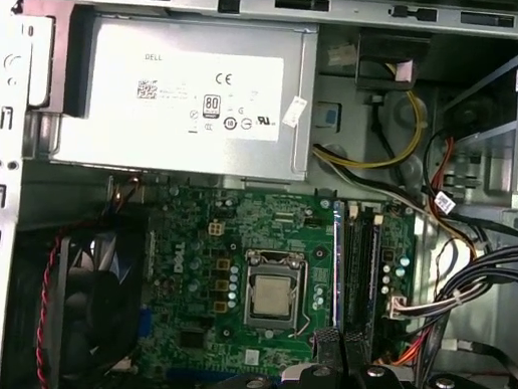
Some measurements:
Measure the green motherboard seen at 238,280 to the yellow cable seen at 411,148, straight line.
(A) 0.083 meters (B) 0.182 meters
B

